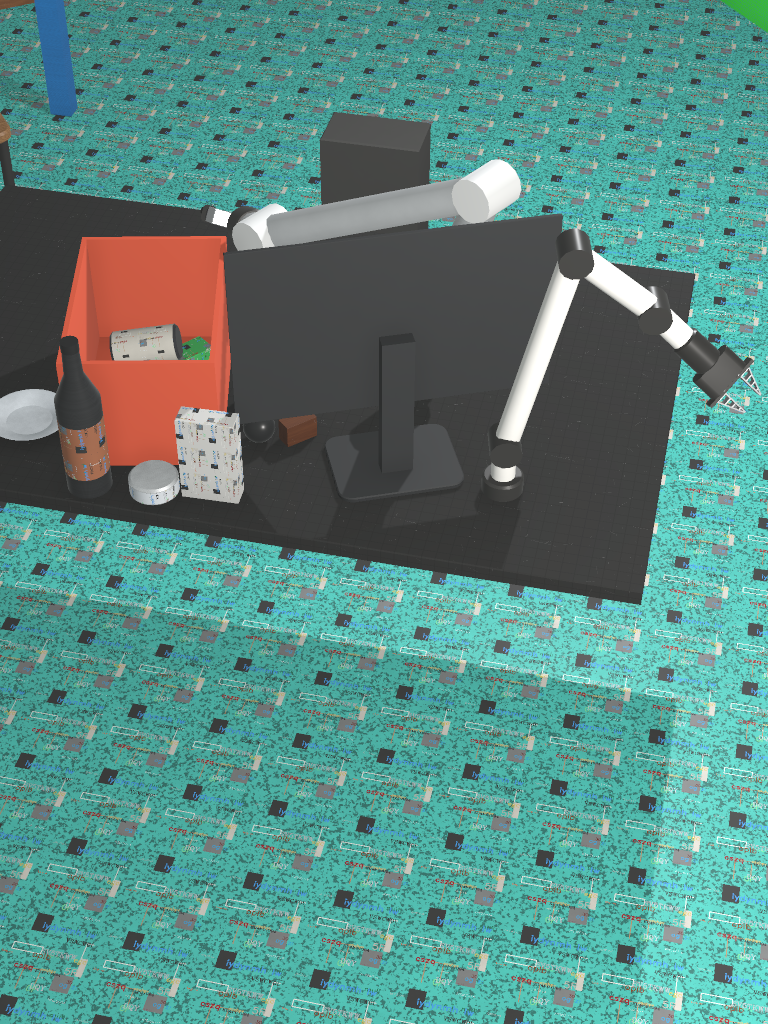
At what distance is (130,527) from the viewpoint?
3918mm

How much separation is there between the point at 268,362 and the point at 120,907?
110.6 cm

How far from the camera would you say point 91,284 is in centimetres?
310.4

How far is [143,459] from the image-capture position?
2.92 meters

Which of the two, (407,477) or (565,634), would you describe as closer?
(407,477)

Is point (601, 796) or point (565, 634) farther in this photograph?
point (565, 634)

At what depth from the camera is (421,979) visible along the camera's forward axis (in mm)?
3032

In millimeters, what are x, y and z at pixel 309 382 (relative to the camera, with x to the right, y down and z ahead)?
(-122, -212, 2766)

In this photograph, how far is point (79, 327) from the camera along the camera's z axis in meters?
2.96

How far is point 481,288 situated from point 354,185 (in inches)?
71.56

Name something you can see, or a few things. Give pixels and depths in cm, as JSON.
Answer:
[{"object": "block", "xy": [297, 429], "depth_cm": 295.0}, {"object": "can", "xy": [147, 343], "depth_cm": 304.0}]

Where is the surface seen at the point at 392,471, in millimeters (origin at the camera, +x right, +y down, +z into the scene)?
(15, -69, 2899)

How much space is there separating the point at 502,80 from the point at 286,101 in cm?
71.4

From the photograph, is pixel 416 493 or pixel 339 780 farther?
pixel 339 780

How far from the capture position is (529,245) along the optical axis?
8.790ft

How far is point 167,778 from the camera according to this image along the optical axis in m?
3.37

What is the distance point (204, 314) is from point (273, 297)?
55.2cm

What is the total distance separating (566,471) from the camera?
2.92 meters
